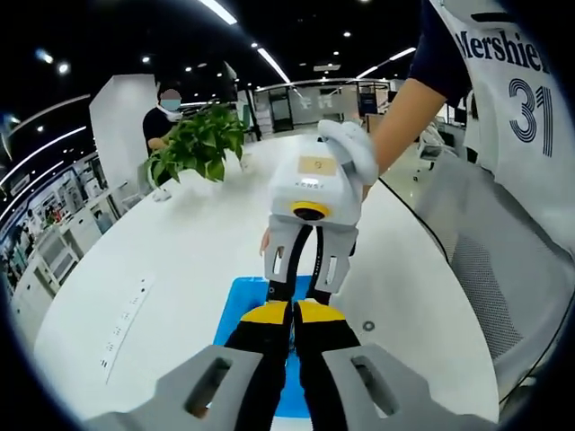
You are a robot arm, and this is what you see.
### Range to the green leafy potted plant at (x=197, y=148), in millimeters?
518 millimeters

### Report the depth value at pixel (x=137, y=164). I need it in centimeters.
218.1 centimeters

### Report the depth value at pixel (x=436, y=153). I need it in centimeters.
168.5 centimeters

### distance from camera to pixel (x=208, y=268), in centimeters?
33.7 centimeters

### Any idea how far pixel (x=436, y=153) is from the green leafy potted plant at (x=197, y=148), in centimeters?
241.4 centimeters

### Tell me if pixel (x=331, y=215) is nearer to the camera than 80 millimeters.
nope

